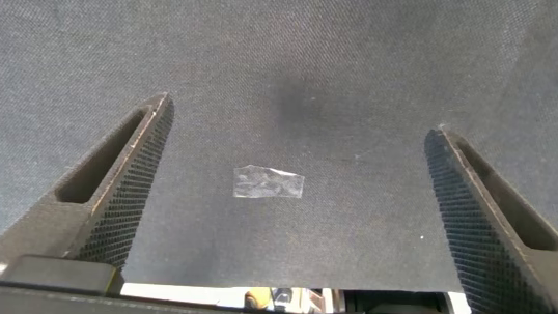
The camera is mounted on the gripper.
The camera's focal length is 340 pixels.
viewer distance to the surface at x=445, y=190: 11 centimetres.
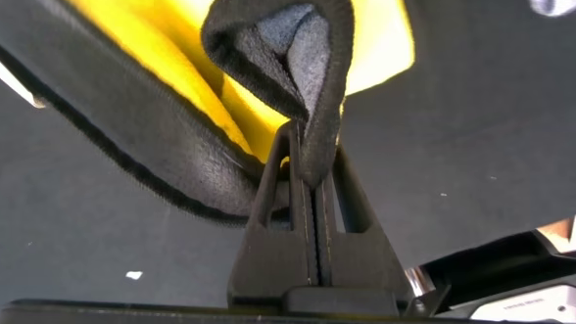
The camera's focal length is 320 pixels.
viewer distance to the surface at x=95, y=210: 29 centimetres.
